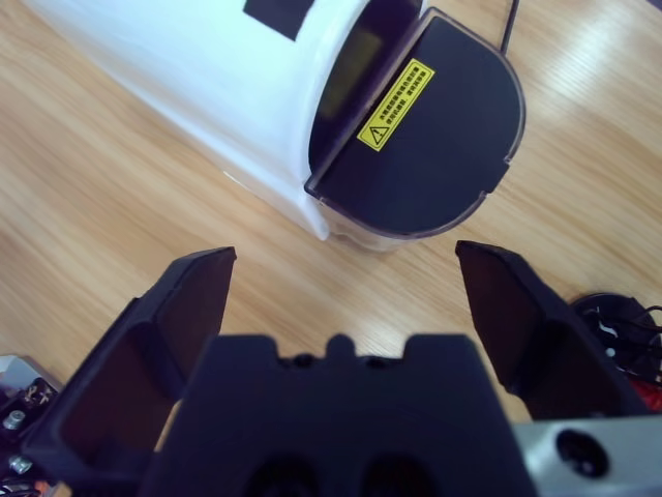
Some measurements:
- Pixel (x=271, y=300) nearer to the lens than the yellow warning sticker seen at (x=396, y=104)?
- No
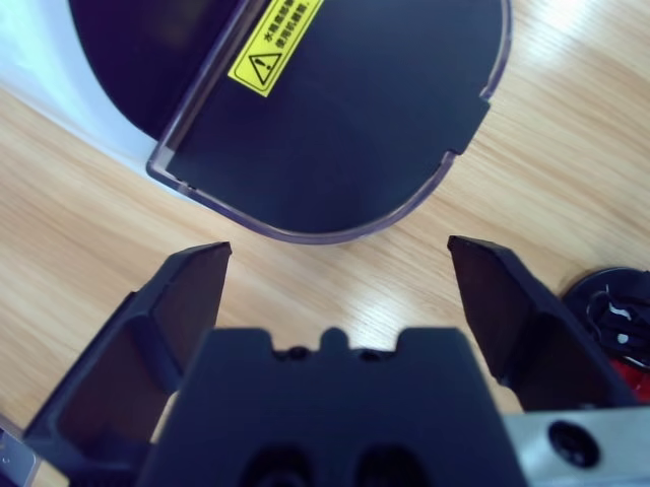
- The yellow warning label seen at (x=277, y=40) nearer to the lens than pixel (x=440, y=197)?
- Yes
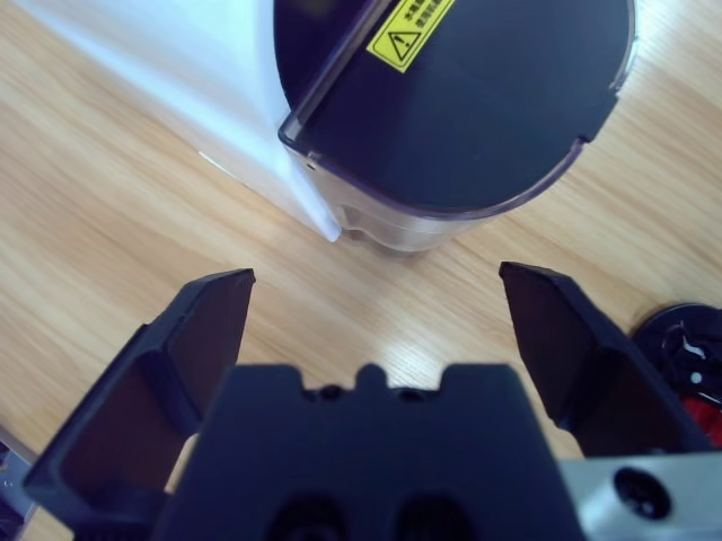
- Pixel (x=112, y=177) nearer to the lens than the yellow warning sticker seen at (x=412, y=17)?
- No
